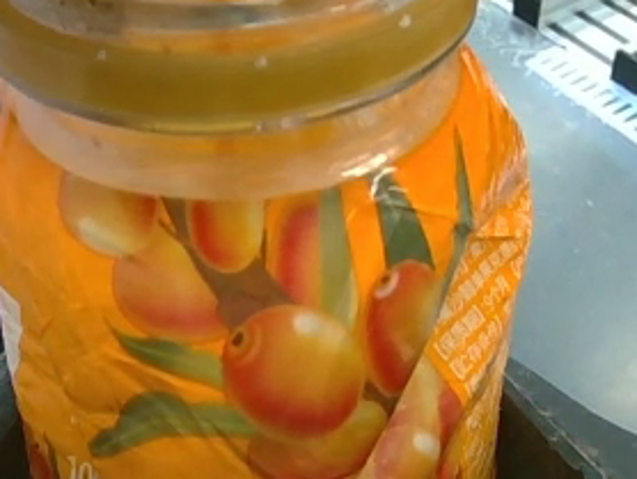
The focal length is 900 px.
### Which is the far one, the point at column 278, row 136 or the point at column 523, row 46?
point at column 523, row 46

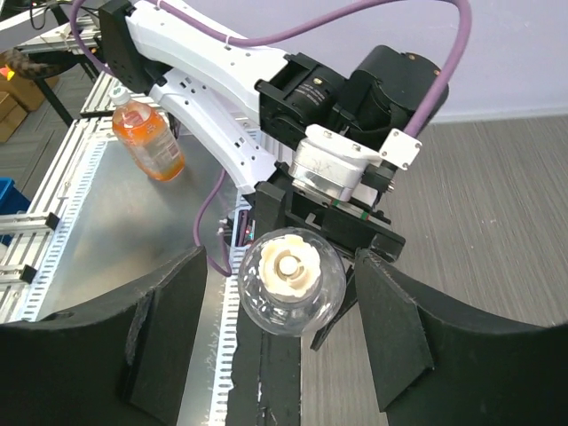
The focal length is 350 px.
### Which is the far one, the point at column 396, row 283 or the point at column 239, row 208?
point at column 239, row 208

